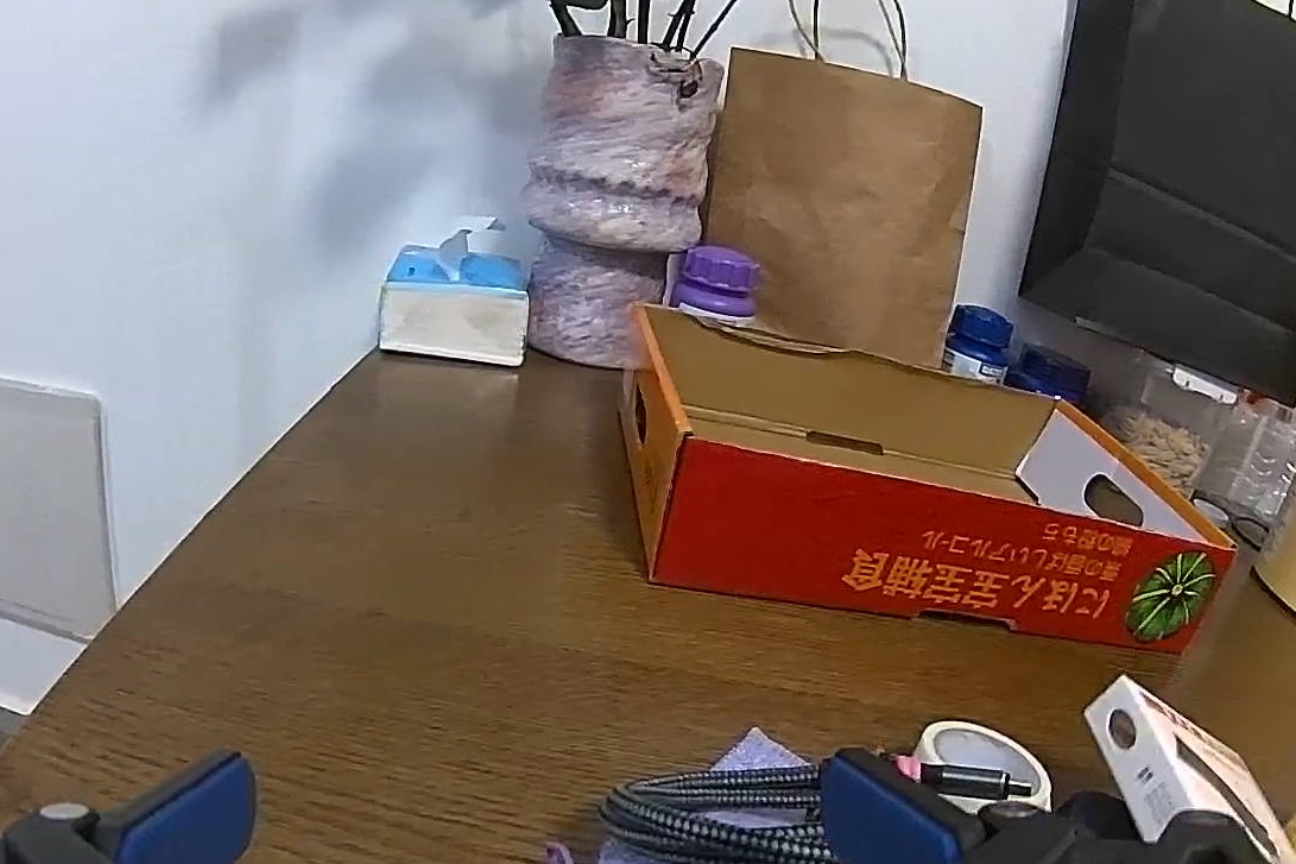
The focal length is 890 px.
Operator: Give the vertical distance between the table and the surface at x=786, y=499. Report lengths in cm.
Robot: 5.3 cm.
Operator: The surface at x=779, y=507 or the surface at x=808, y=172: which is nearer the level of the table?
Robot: The surface at x=779, y=507.
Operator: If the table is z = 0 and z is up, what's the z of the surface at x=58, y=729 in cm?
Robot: 0.0 cm.
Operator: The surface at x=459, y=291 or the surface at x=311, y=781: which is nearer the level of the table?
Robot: The surface at x=311, y=781.
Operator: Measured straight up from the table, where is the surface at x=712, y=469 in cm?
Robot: 6.0 cm.
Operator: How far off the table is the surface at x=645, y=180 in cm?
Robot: 14.2 cm.
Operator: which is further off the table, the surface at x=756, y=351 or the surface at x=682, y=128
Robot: The surface at x=682, y=128.
